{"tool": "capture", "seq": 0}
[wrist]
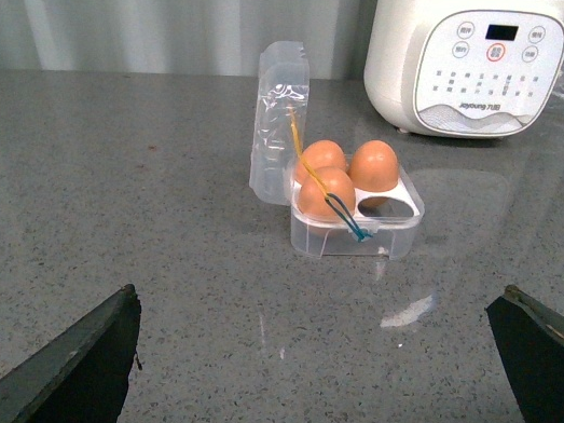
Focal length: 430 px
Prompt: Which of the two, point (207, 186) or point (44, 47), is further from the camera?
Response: That would be point (44, 47).

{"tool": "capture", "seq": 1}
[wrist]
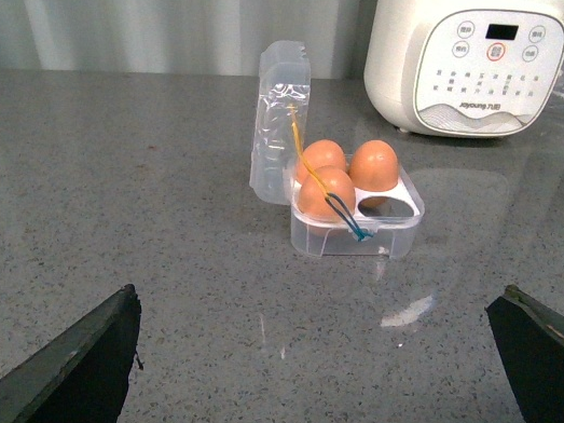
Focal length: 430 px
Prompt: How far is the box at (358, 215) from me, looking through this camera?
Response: 31.0 cm.

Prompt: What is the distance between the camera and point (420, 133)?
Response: 52.0 cm or so.

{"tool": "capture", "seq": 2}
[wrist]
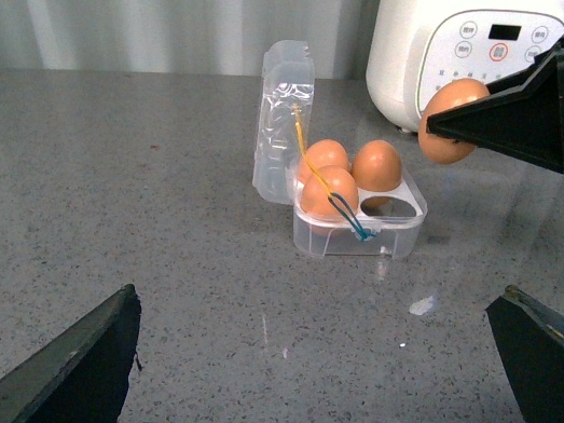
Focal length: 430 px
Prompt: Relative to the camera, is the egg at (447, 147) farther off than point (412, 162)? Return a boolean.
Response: False

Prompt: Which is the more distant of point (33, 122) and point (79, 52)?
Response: It's point (79, 52).

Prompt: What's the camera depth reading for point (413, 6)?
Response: Point (413, 6) sits about 45.7 cm away.

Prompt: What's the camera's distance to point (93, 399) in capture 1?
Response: 7.9 cm from the camera.

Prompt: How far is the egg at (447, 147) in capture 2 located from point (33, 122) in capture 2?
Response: Estimated: 47.6 cm.

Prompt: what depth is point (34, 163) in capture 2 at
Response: The depth is 42.6 cm.

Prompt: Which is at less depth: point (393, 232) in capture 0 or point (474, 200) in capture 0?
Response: Going with point (393, 232) in capture 0.

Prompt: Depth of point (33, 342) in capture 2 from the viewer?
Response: Looks like 24.4 cm.

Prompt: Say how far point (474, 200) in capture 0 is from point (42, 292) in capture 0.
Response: Straight line: 37.1 cm.

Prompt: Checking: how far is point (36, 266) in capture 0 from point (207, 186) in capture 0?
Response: Close to 16.1 cm.

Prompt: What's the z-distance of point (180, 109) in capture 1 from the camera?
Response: Somewhere near 57.9 cm.

